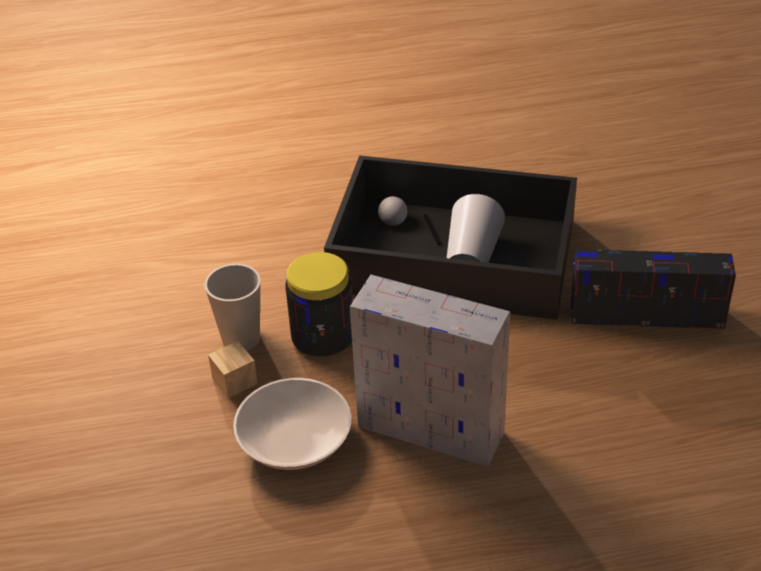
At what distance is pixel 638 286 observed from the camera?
5.005 feet

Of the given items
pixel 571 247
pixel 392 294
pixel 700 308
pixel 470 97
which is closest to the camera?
pixel 392 294

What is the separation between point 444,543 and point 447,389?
0.537 ft

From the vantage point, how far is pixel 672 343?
1.546 meters

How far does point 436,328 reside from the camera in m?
1.303

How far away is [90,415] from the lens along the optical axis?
4.889ft

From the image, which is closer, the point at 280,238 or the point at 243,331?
the point at 243,331

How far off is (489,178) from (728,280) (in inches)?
14.21

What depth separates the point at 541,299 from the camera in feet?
5.139

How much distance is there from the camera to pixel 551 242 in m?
1.692

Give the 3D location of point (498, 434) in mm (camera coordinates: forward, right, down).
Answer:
(1418, 133, 169)

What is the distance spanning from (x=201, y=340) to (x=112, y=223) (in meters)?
0.283

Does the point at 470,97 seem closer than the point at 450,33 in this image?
Yes

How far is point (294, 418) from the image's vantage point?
4.824 feet

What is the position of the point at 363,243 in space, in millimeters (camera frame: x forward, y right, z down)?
(1703, -24, -57)

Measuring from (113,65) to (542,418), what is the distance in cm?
101.5

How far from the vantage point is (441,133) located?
1892mm
